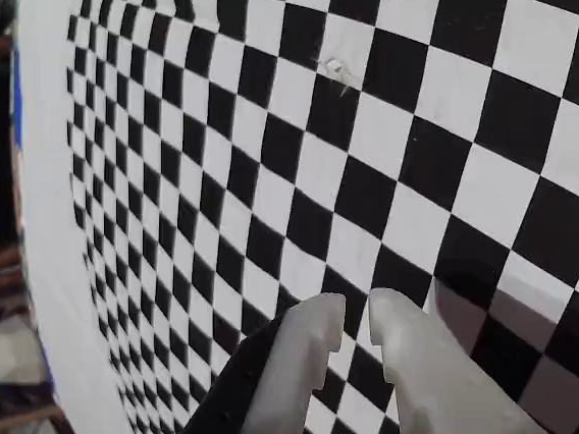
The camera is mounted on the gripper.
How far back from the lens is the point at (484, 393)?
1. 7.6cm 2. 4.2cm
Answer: 1. 7.6cm
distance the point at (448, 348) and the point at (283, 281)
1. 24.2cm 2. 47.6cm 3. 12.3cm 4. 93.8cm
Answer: 3. 12.3cm
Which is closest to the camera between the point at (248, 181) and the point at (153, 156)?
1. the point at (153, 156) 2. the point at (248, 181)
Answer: 2. the point at (248, 181)
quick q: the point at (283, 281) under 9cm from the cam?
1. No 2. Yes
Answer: 1. No
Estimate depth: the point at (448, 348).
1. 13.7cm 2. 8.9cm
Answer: 2. 8.9cm
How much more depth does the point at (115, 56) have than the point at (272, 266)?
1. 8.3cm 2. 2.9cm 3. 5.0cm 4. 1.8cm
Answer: 1. 8.3cm
